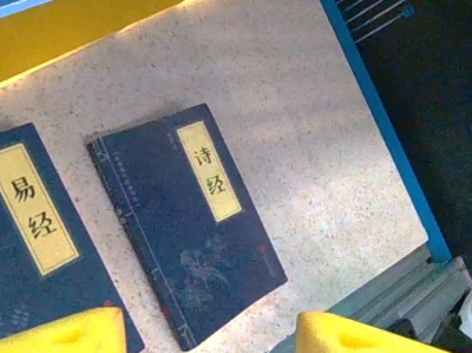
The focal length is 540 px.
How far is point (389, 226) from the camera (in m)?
0.706
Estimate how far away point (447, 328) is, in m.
0.471
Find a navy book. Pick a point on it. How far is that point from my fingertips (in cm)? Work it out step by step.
Where the fingertips would meet: at (209, 338), depth ~ 9.3 cm
Navy book: at (169, 175), depth ~ 47.2 cm
Ahead = object depth - fingertip depth = 47.2 - 9.3 = 37.9 cm
Right of the fingertips ~ -3.0 cm
Down from the fingertips ~ -0.4 cm
Total distance = sqrt(ahead**2 + right**2 + down**2) = sqrt(37.9**2 + (-3.0)**2 + (-0.4)**2) = 38.0 cm
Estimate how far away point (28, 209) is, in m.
0.373
